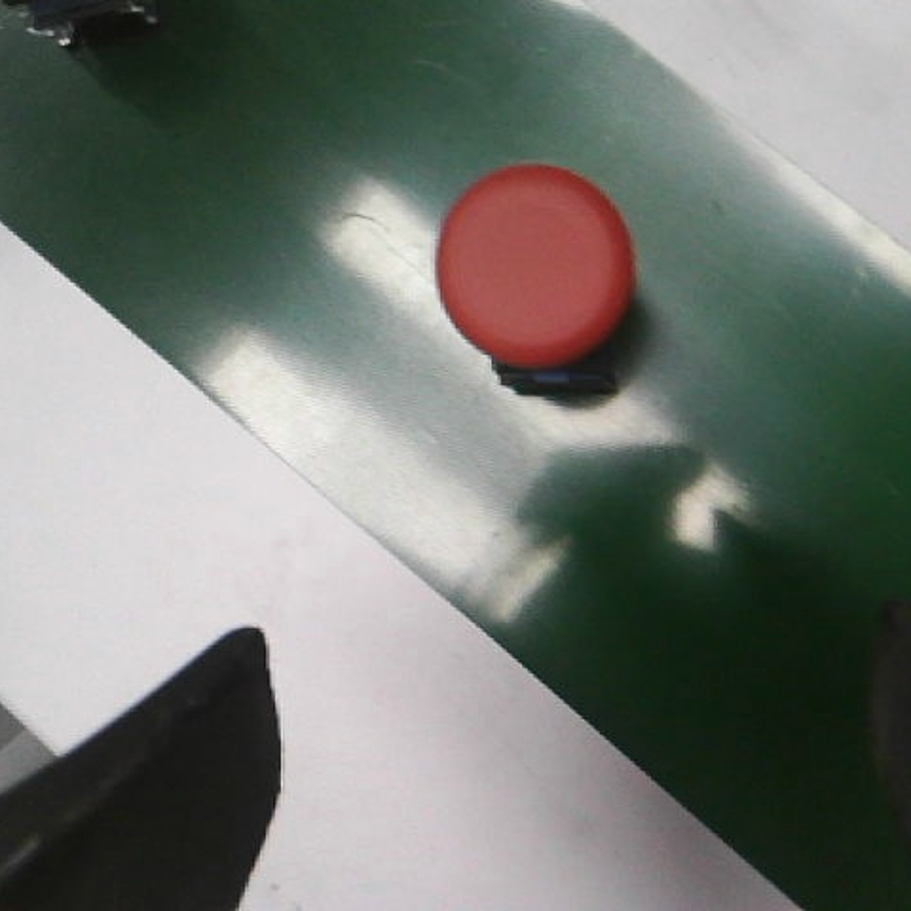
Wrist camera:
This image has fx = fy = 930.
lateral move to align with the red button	7 mm to the left
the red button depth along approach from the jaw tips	74 mm
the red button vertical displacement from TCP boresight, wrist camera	39 mm up
